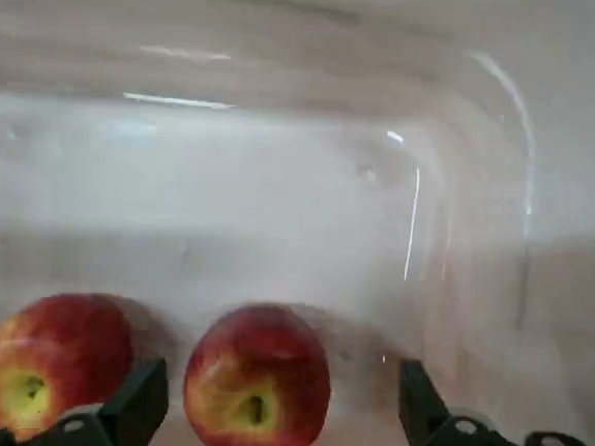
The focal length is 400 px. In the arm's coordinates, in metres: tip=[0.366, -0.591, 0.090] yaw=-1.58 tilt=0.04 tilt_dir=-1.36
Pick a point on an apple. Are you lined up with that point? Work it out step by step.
Apple: at (258, 378)
Spot straight below the gripper: (288, 332)
Error right in the picture: about -0.014 m
Error up in the picture: about -0.016 m
Picture right, in the arm's axes = (cos(yaw), sin(yaw)) = (cos(-1.58), sin(-1.58)) = (-0.009, -1.000)
Picture up, in the arm's axes = (-sin(yaw), cos(yaw)) = (1.000, -0.009)
Move = error right * picture right + error up * picture up = -0.014 * (-0.009, -1.000) + (-0.016) * (1.000, -0.009) = (-0.016, 0.014) m
Goal = tip + move = (0.366, -0.591) + (-0.016, 0.014) = (0.350, -0.577) m
Distance to move = sqrt((-0.016)^2 + 0.014^2) = 0.021 m
Lined up (within 0.02 m)? 0.021 >= 0.02, so no
